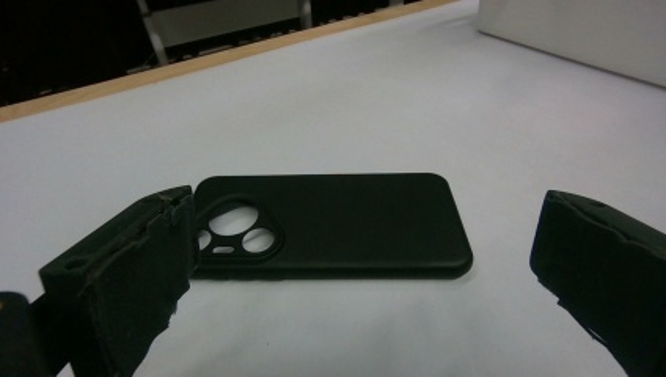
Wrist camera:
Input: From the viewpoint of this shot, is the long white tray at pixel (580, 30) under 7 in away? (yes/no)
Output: No
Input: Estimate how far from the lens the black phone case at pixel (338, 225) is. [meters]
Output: 0.193 m
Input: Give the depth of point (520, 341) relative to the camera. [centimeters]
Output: 15.2 cm
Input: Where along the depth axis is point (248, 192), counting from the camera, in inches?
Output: 8.5 in
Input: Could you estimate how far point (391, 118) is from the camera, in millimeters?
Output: 295 mm
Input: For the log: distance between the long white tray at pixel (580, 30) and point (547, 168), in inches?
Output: 8.4 in
